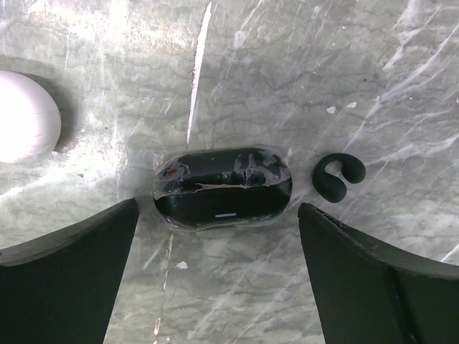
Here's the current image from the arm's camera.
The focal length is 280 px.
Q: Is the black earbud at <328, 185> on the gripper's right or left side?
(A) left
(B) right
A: B
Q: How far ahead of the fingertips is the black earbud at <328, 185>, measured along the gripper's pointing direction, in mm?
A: 7 mm
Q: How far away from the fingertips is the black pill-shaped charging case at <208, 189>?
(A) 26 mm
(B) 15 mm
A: A
